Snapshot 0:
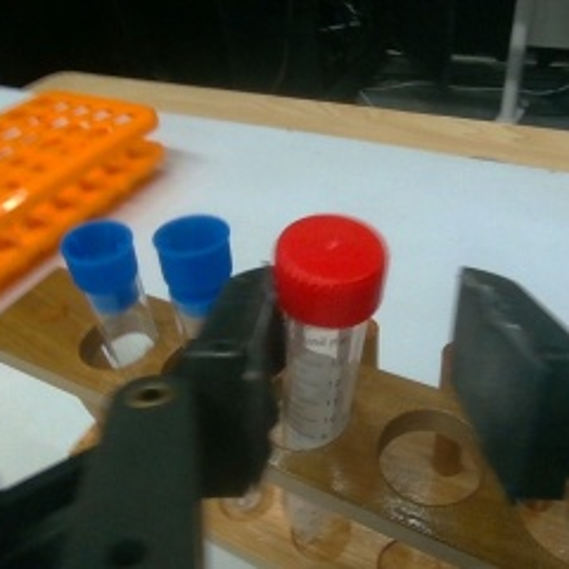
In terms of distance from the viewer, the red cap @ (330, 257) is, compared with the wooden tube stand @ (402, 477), closer.
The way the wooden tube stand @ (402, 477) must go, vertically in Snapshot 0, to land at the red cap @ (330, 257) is up.
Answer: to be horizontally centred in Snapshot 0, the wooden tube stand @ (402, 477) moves left.
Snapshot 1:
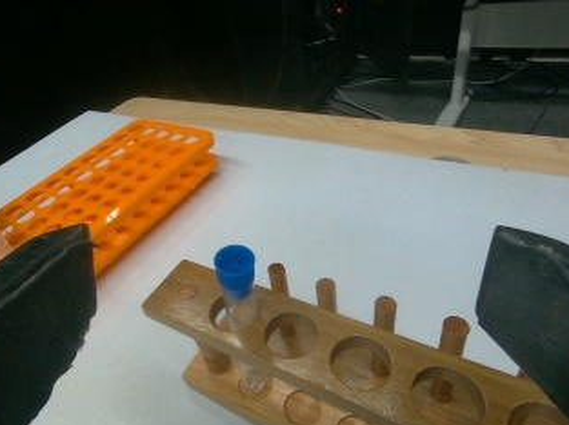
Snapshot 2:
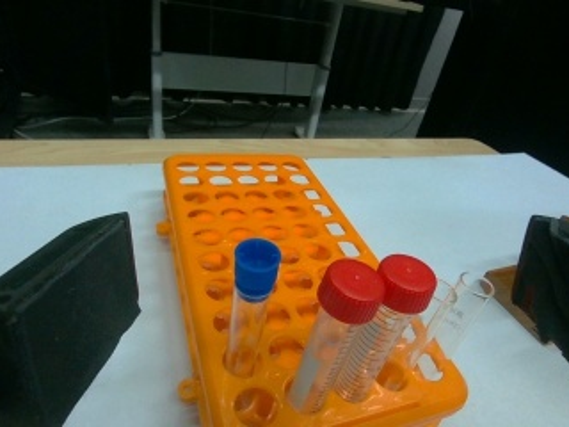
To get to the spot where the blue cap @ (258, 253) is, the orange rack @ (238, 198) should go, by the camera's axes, 2.6 cm right, 2.6 cm down and 15.0 cm back.
